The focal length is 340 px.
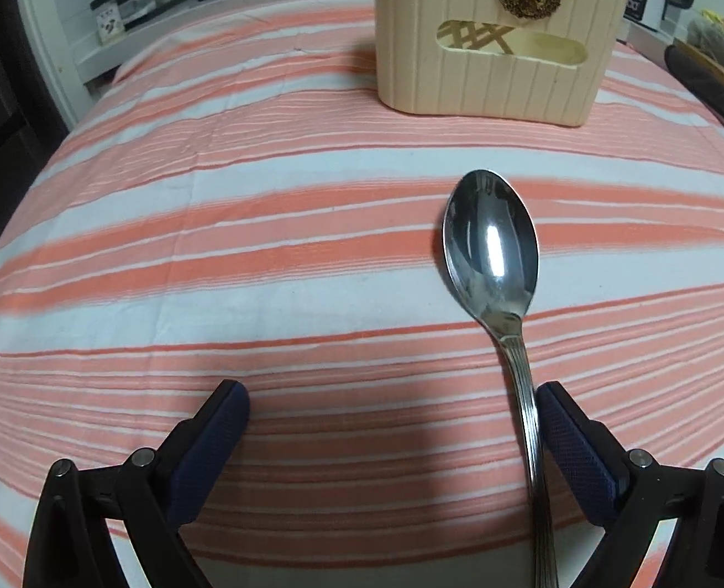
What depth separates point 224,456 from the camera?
90mm

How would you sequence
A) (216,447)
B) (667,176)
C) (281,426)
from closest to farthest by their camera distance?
(216,447)
(281,426)
(667,176)

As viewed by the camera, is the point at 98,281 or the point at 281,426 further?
the point at 98,281

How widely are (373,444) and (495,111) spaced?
0.675 feet

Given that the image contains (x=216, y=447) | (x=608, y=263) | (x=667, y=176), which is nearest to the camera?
(x=216, y=447)

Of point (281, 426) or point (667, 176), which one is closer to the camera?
point (281, 426)

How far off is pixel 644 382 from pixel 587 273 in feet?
0.182

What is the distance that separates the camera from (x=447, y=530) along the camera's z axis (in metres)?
0.087

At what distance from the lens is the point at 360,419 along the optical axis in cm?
10.9

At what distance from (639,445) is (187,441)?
0.501 ft

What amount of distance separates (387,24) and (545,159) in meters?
0.124

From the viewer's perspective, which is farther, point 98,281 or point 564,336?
point 98,281

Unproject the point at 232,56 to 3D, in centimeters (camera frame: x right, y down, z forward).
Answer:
(-15.0, -26.1, 29.2)

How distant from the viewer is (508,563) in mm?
78

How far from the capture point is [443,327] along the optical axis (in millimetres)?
123

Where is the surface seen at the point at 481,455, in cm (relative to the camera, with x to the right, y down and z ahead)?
(3.8, 5.3, 9.8)

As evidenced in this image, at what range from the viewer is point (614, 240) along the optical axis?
13.7 centimetres

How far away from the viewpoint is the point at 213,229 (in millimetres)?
156

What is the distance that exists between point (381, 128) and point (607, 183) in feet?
0.471

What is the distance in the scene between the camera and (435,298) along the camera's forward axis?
0.129 m

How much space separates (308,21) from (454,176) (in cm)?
36.2

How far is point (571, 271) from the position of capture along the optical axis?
0.427 feet

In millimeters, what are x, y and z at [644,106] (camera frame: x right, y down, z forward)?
(278, -189, 214)
